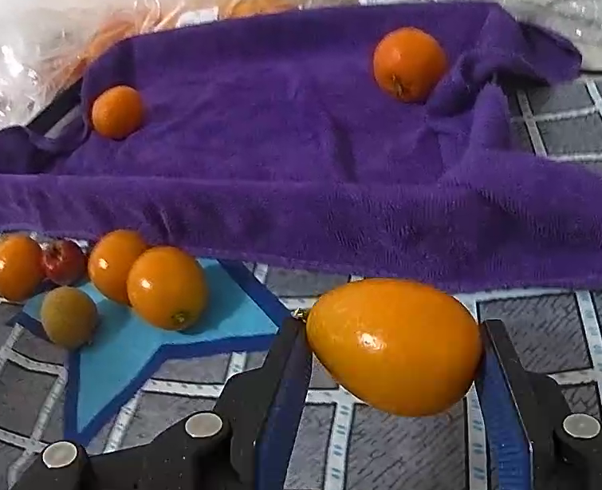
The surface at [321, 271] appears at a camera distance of 19.9 centimeters.
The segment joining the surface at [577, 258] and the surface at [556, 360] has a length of 3.9 centimeters.
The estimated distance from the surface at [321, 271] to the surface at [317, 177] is 5.7 centimeters.
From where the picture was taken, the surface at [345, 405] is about 15.6 centimeters away.
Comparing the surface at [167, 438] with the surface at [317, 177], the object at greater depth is the surface at [317, 177].
